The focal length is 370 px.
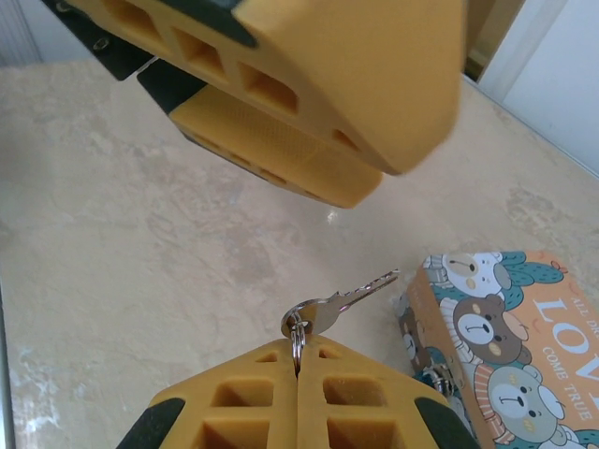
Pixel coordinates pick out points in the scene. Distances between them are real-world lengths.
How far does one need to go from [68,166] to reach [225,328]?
0.840ft

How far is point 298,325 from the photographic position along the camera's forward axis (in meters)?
0.088

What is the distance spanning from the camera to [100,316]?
0.298m

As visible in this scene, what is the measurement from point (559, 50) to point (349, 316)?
23.57 inches

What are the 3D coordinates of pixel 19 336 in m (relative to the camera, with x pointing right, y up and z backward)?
(-0.213, -0.087, -0.280)

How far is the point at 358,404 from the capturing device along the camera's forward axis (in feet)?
0.242

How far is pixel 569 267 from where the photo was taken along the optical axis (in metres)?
0.406

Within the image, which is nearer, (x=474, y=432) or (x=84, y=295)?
(x=474, y=432)

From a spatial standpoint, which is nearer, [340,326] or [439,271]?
[439,271]

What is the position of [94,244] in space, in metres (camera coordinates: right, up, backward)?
(-0.188, -0.021, -0.340)

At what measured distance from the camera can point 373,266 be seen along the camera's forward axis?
36.9cm

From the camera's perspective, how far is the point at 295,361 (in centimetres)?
7.8

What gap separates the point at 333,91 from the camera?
48mm

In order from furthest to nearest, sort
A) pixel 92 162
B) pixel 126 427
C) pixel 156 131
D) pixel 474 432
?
pixel 156 131 > pixel 92 162 > pixel 126 427 > pixel 474 432

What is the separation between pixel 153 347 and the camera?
28.9cm

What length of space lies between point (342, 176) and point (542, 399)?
22.6 cm

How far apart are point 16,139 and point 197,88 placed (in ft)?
1.360

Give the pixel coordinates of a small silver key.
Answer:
(343, 299)
